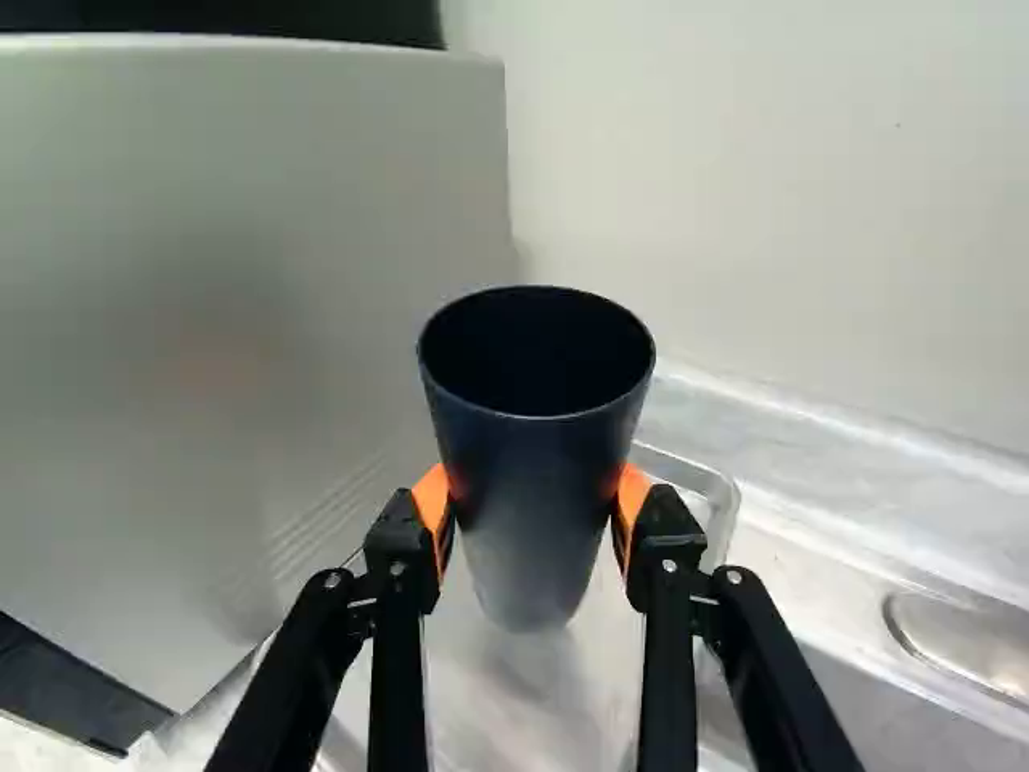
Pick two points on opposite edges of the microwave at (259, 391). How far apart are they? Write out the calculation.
Physical size ≈ 31.6 cm
Edge pixels: (259, 39), (259, 642)
Size in the image = 642 - 39 = 603 px
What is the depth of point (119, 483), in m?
0.155
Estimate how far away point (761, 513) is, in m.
0.349
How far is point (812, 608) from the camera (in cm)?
28.2
